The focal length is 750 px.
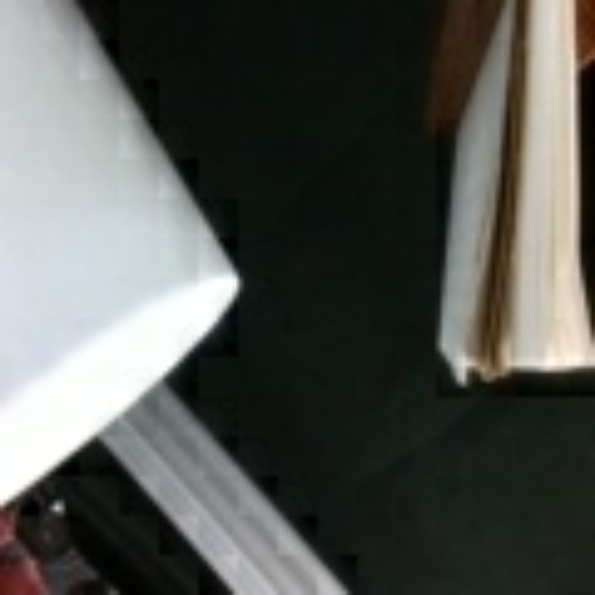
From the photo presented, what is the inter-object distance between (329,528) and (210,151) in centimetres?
34.5

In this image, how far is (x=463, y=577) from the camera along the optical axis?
640 mm

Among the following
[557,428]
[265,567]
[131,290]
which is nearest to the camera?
[131,290]

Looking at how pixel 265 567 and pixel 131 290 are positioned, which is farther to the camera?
pixel 265 567

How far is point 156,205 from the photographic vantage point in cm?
21.6

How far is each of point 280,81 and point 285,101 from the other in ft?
0.05

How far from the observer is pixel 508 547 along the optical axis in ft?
2.04

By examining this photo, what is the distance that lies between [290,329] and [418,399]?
124 mm

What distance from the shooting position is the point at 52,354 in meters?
0.19

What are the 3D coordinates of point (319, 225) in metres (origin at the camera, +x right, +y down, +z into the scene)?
(-0.002, -0.078, 0.613)

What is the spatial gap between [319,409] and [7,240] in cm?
47.8

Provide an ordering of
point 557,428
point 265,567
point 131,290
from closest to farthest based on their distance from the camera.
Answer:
1. point 131,290
2. point 265,567
3. point 557,428

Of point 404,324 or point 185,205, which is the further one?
point 404,324

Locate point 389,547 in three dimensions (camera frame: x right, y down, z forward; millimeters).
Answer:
(59, 198, 658)

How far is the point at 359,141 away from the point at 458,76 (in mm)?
373

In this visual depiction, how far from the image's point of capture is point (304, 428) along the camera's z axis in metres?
0.66

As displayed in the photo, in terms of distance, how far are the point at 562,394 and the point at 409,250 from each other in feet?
0.53

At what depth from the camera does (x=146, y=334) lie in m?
0.22

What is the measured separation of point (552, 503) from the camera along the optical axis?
1.966ft

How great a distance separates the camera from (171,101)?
0.63m

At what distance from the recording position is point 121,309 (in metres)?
0.20

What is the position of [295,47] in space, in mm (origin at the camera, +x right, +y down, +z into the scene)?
(-21, -213, 586)

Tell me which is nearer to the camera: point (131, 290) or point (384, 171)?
point (131, 290)
